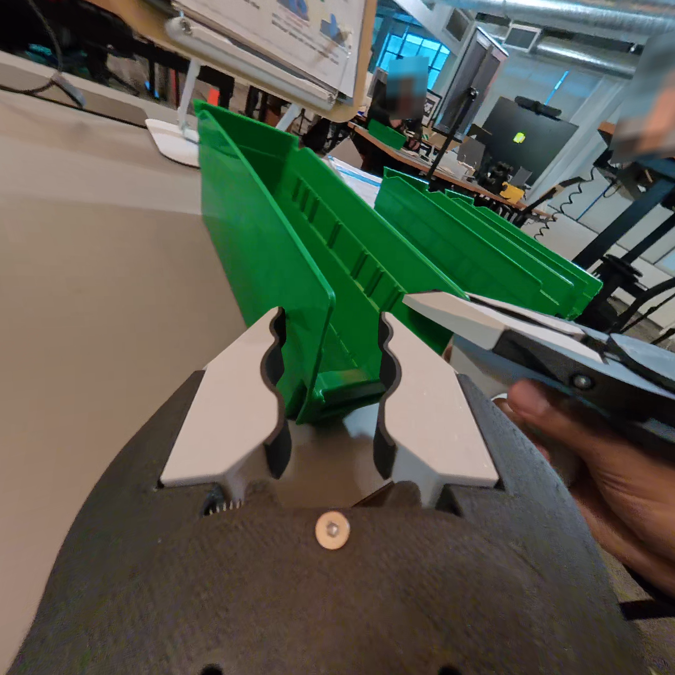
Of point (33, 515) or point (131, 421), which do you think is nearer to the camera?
point (33, 515)

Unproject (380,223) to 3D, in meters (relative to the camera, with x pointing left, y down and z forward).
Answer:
(-0.033, -0.088, 0.219)

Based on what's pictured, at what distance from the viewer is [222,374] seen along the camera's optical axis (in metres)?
0.09

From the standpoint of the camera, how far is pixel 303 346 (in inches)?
5.41

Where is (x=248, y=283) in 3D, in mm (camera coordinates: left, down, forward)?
(64, -39, 204)

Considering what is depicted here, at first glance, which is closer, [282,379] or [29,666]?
[29,666]

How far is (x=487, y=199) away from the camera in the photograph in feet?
12.44

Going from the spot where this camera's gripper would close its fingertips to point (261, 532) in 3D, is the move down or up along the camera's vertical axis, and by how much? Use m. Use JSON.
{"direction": "down", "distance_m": 0.049}

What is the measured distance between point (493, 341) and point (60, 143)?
469 millimetres

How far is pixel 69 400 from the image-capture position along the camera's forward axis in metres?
0.14

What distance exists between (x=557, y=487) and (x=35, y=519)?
6.90 inches

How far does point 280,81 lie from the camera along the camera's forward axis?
370mm

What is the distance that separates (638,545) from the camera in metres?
0.13

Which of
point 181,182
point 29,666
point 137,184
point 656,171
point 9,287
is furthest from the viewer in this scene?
point 656,171

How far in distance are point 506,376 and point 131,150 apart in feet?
1.61

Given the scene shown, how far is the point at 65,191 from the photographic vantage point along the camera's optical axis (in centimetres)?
25.6

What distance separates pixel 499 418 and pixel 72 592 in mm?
94

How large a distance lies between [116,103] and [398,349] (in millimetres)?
651

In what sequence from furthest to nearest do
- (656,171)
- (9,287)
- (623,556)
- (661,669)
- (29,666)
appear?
(656,171)
(661,669)
(9,287)
(623,556)
(29,666)

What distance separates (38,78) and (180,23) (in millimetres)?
295

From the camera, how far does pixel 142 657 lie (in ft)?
0.12

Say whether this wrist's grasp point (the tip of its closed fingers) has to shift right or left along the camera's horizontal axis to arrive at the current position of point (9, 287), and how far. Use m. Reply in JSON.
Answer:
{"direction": "left", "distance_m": 0.198}

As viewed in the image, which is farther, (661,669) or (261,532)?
(661,669)

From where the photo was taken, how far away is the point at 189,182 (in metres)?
0.36

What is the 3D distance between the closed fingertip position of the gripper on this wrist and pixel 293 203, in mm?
203

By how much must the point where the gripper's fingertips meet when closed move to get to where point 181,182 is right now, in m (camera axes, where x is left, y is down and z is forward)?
(0.196, -0.181, 0.203)

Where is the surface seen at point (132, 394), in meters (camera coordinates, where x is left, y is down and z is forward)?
(0.113, 0.031, 0.156)
